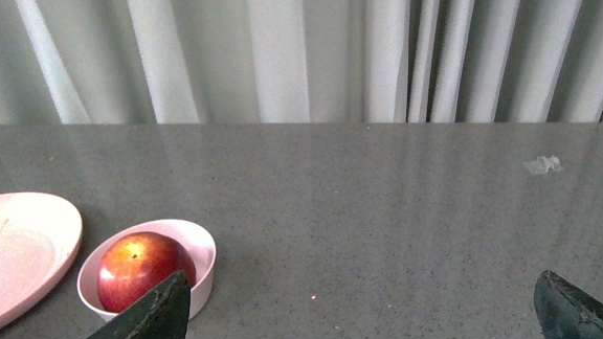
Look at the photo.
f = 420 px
Tell me which is closer to the gripper: the apple or the bowl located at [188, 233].
apple
